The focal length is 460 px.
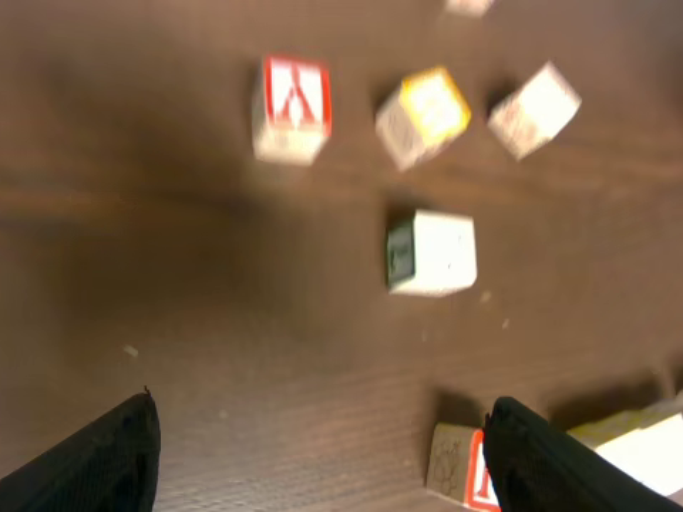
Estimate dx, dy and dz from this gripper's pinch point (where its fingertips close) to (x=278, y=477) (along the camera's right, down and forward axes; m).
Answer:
(-0.021, 0.056, 0.091)

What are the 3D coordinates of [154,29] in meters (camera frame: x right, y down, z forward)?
(-0.088, -0.106, 0.212)

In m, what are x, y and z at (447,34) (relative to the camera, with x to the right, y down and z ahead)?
(0.064, -0.135, 0.283)

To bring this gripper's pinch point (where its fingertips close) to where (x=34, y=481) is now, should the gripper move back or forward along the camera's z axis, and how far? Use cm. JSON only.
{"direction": "back", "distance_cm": 3.6}

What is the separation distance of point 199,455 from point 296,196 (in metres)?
0.119

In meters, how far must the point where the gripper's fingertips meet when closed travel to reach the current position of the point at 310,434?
0.109

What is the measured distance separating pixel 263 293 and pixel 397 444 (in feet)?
0.298

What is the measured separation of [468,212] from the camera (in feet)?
0.842

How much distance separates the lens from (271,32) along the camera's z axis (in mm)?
236

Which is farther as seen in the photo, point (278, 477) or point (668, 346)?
point (668, 346)

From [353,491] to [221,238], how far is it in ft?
0.402

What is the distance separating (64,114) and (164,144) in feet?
0.134

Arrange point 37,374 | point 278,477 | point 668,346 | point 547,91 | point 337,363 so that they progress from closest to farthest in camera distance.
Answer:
1. point 37,374
2. point 278,477
3. point 337,363
4. point 547,91
5. point 668,346

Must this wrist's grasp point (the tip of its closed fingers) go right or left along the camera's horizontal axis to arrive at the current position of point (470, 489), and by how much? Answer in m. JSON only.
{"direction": "right", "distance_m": 0.056}

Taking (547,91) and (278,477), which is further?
(547,91)

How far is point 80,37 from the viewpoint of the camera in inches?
7.78

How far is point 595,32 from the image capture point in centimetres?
34.2

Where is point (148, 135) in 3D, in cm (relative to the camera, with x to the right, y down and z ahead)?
(-8.4, -5.3, 19.9)

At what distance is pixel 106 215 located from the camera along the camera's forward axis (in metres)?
0.184

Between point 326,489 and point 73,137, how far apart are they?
18.1cm

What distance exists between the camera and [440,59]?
0.276 metres

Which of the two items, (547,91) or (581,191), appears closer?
(547,91)

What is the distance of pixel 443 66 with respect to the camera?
0.276 m

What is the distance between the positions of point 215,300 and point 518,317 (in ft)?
0.526

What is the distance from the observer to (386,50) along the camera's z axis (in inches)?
10.31

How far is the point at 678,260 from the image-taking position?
31.4 centimetres

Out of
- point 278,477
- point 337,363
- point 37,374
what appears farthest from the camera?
point 337,363
